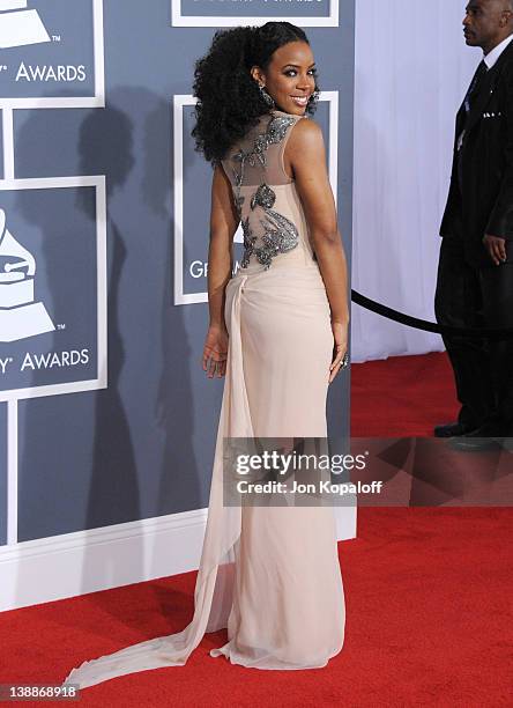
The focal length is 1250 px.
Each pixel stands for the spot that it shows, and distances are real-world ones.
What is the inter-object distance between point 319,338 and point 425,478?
2.20 metres

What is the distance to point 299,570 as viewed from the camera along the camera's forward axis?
3.32m

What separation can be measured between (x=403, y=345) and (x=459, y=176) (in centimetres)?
248

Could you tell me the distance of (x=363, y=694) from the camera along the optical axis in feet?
10.6

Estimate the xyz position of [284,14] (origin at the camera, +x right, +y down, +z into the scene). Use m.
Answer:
(0.09, -1.11, 4.09)

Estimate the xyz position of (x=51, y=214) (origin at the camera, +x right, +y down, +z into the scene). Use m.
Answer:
(-0.62, -0.42, 3.74)

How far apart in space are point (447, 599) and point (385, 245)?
425 cm

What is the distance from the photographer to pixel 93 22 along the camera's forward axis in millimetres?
3723

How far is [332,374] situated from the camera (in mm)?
3352

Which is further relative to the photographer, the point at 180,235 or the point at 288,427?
the point at 180,235

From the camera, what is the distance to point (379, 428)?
6199mm

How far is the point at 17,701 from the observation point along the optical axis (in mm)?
3131

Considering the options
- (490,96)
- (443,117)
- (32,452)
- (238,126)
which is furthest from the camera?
(443,117)

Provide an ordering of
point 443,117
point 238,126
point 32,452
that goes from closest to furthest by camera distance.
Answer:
point 238,126 < point 32,452 < point 443,117

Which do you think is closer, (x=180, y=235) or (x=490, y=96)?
(x=180, y=235)

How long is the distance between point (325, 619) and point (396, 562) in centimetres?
95

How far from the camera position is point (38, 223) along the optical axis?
3.72 m

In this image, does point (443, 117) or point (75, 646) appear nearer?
point (75, 646)

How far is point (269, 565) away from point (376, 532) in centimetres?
133

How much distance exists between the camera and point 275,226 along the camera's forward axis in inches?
127

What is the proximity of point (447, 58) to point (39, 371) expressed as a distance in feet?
16.4

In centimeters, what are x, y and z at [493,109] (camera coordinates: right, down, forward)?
(105, -108, 550)

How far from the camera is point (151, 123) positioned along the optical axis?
12.8 feet
